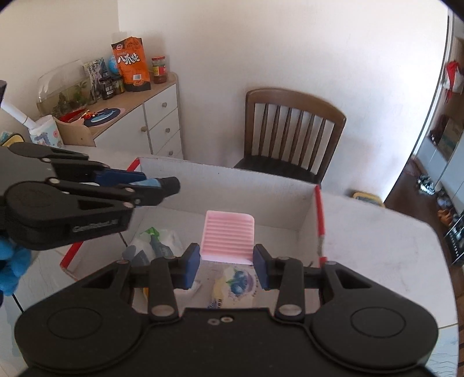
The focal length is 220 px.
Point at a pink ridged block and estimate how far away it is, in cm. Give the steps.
Pixel: (228, 240)
Edges: (202, 235), (254, 239)
Apparent size = √((254 - 202)² + (239 - 235)²) = 52 px
Real size ≈ 3.8 cm
Depth = focal length × real size / apparent size = 220 × 3.8 / 52 = 16.1 cm
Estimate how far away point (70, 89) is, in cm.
58.9
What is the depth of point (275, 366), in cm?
3.7
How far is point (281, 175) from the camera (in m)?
0.997
